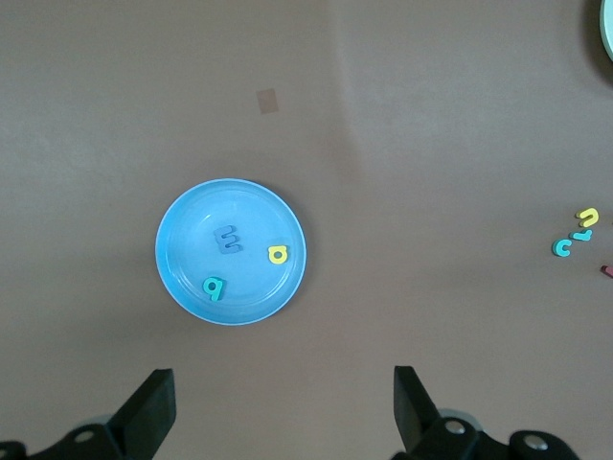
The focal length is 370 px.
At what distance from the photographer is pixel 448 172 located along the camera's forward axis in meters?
0.506

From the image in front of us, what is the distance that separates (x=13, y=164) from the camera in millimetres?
488

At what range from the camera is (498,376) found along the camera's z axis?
1.827ft

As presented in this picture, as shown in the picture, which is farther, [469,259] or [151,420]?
[469,259]

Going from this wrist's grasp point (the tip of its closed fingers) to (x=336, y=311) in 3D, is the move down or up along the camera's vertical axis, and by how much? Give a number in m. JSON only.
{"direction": "down", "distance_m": 0.049}

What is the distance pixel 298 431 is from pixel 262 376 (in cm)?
10.6

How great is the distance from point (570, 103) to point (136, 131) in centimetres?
58.2

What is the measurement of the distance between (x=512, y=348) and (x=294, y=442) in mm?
359

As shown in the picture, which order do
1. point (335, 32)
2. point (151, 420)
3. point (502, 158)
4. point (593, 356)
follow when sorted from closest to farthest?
1. point (151, 420)
2. point (335, 32)
3. point (502, 158)
4. point (593, 356)

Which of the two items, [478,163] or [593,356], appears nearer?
[478,163]

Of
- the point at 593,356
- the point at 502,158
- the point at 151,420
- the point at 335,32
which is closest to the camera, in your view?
the point at 151,420

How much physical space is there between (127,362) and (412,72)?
1.861 feet

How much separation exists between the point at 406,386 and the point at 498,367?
51.4 centimetres

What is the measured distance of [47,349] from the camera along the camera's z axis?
53.0 centimetres

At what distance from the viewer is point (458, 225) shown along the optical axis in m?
0.519

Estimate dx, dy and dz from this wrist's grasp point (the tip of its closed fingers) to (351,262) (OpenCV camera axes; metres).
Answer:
(0.070, -0.023, 0.358)

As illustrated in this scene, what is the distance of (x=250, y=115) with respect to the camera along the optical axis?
48.8cm

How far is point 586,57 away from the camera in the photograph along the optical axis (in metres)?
0.488

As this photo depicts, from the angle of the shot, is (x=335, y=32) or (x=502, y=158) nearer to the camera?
(x=335, y=32)

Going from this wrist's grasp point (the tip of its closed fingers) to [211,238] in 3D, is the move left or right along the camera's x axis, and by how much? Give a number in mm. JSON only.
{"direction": "left", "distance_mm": 124}

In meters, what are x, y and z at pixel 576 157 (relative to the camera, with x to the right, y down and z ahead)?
(0.369, -0.106, 0.508)

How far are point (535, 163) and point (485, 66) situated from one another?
149 millimetres

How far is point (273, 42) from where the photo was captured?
18.66 inches

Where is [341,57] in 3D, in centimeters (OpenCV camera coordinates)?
(4.1, -22.9, 47.9)

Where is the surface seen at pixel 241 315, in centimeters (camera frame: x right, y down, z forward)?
(-9.4, 11.3, 51.4)

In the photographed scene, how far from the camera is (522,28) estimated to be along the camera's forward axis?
480mm

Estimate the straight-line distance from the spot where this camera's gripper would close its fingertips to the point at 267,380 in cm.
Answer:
41.6
